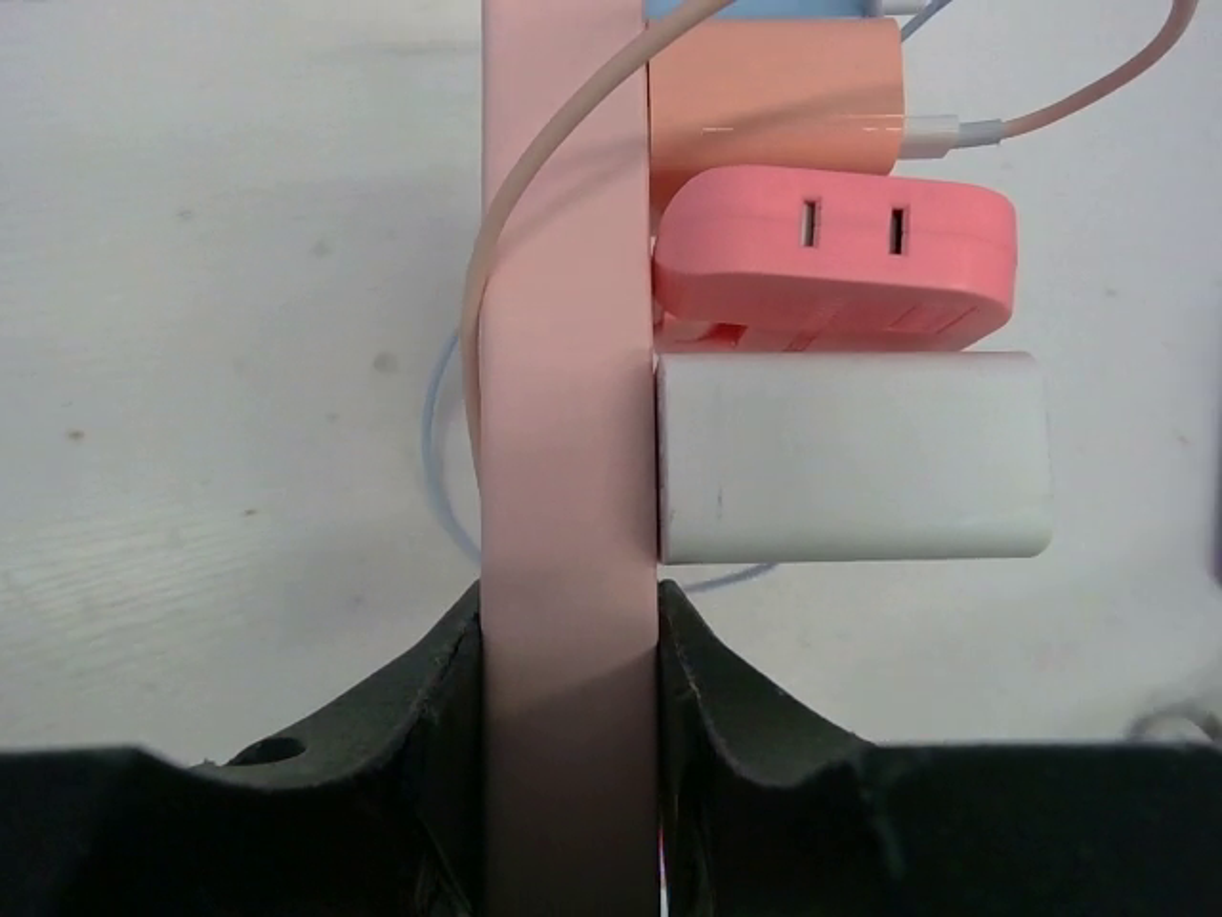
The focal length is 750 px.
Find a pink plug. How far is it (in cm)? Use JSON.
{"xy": [835, 258], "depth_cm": 11.9}
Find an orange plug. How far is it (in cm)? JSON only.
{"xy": [774, 98], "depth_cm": 12.5}
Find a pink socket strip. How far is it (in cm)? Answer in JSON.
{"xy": [568, 383], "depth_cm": 11.9}
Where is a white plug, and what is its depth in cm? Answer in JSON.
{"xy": [850, 457], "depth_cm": 11.2}
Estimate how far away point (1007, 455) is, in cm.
11.3
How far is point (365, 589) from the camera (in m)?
0.26
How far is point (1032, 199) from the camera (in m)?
0.36
